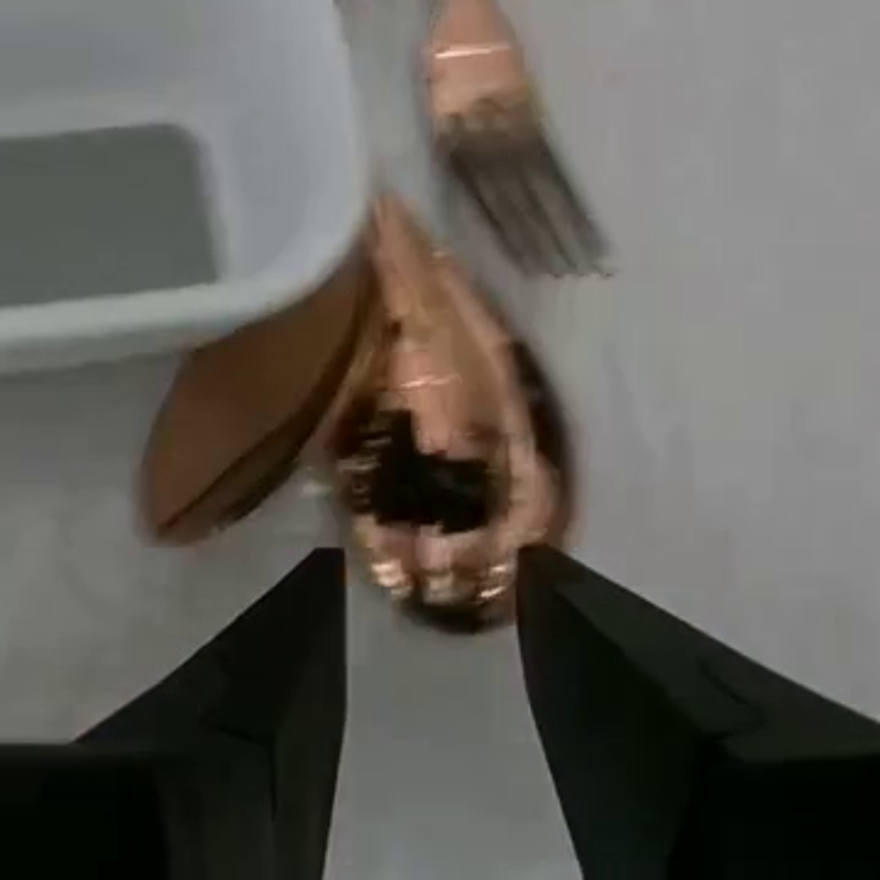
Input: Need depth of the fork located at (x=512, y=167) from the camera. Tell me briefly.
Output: 15.0 centimetres, roughly.
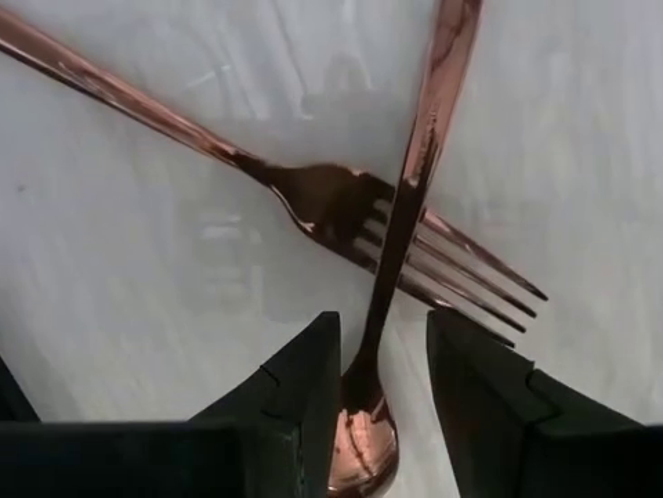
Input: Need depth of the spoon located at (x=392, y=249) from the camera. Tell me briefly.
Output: 12.0 centimetres, roughly.
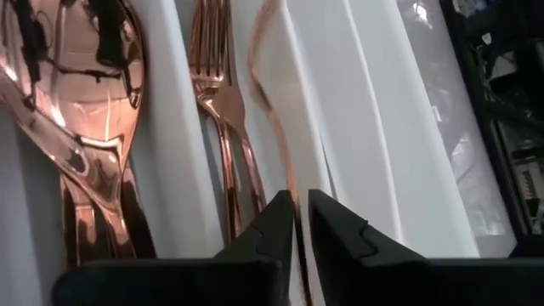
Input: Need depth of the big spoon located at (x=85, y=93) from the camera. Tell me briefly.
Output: 8.8 centimetres, roughly.
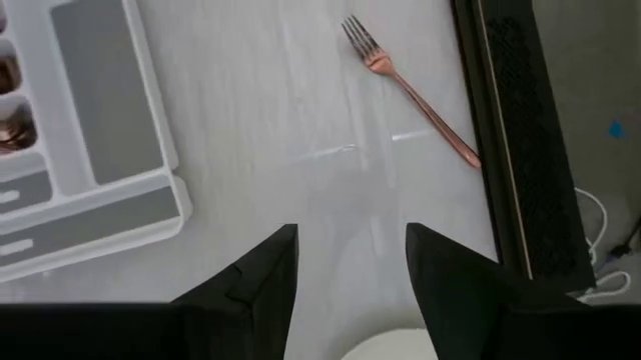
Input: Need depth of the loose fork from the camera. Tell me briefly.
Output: 34.1 centimetres, roughly.
